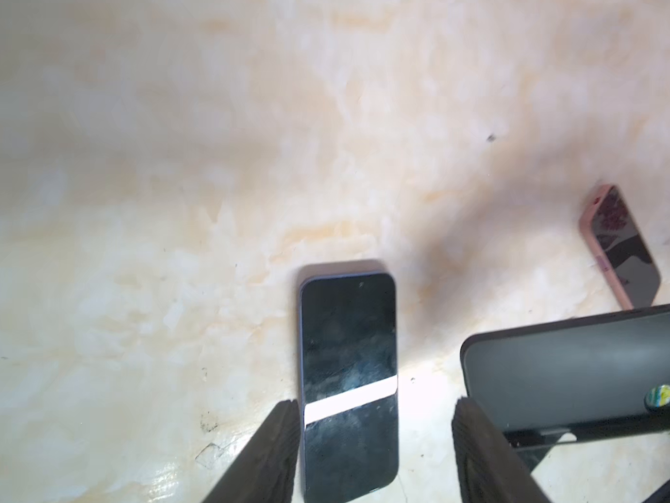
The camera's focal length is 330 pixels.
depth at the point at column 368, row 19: 234 mm
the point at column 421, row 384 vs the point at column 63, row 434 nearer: the point at column 63, row 434
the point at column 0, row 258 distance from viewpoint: 178 mm
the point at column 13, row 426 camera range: 182 mm
